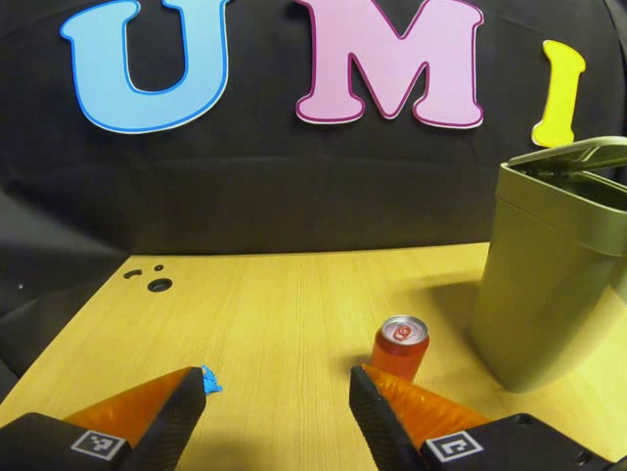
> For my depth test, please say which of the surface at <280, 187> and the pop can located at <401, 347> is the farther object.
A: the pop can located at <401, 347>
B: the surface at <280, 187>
B
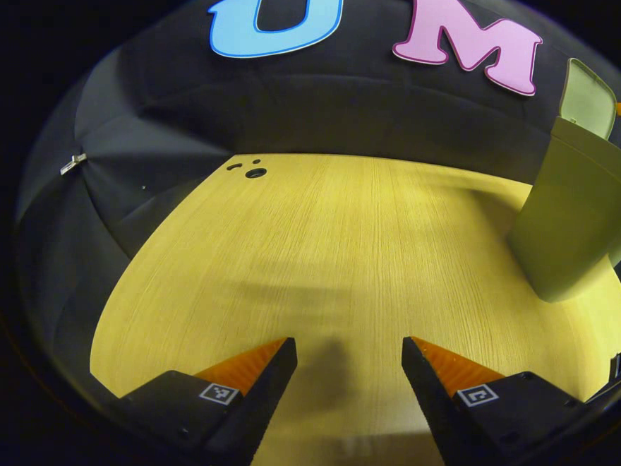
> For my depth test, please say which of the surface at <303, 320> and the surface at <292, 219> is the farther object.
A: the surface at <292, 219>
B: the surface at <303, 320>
A
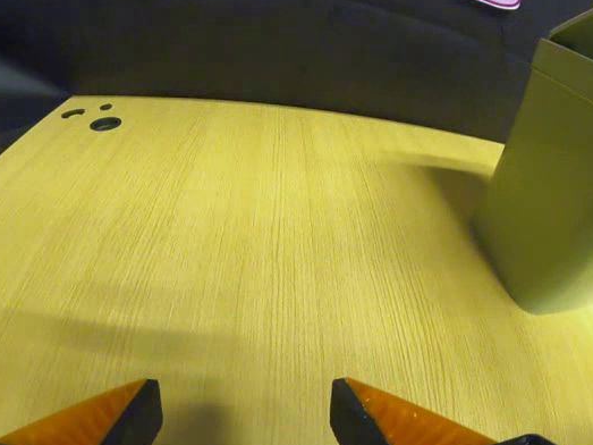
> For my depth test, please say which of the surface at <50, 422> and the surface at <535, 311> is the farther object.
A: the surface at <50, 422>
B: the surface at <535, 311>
B
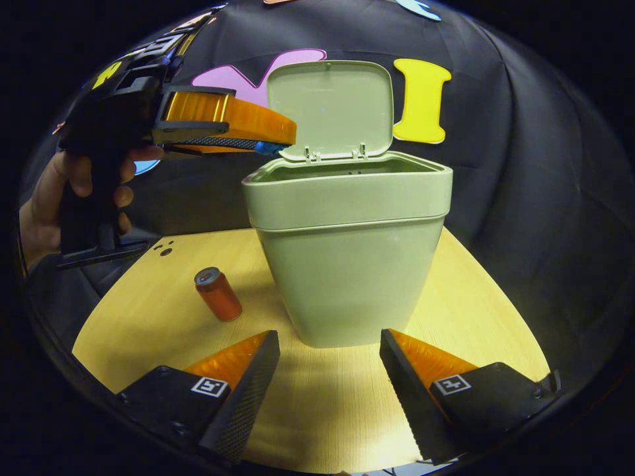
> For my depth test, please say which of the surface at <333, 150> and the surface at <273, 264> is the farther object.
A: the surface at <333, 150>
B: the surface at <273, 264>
A
